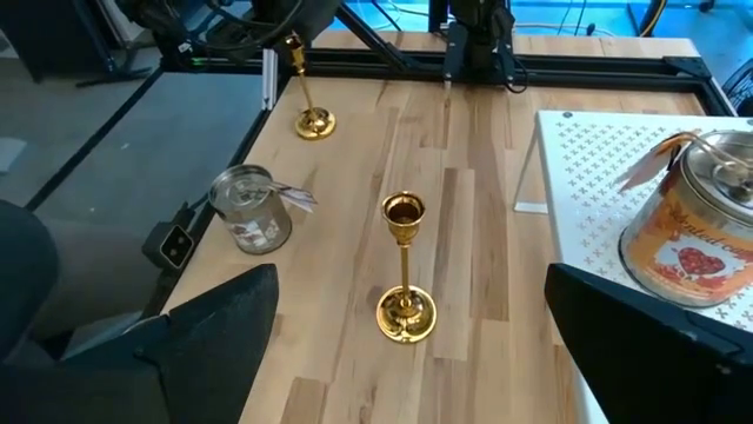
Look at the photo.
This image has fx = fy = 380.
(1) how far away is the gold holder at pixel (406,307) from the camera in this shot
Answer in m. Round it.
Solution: 0.42 m
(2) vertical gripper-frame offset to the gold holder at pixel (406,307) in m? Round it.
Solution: Down by 0.19 m
